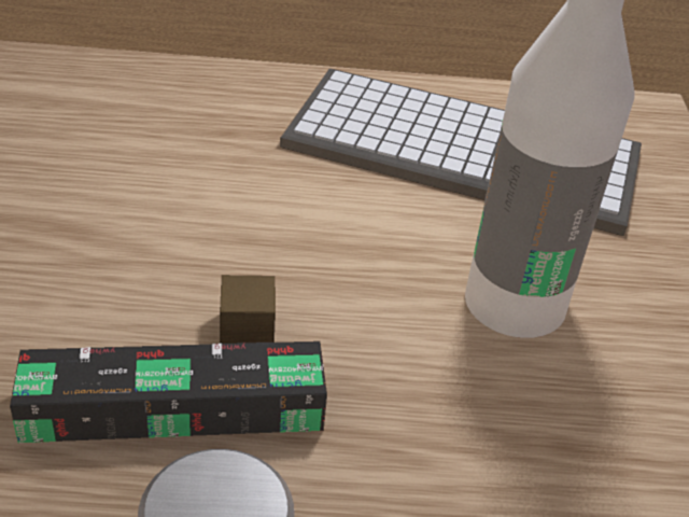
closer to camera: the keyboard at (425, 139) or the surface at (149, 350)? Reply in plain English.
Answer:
The surface at (149, 350) is closer to the camera.
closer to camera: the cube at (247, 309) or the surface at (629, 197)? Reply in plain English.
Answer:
The cube at (247, 309) is closer to the camera.
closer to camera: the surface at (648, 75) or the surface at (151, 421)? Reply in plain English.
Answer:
The surface at (151, 421) is closer to the camera.
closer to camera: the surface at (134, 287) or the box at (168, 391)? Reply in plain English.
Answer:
The box at (168, 391) is closer to the camera.
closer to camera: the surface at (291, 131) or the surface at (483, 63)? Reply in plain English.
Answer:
The surface at (291, 131) is closer to the camera.
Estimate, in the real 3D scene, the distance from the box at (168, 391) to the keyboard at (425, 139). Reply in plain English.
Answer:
Looks like 36.7 cm.
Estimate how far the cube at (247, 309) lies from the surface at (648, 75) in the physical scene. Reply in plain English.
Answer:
About 213.3 cm apart.
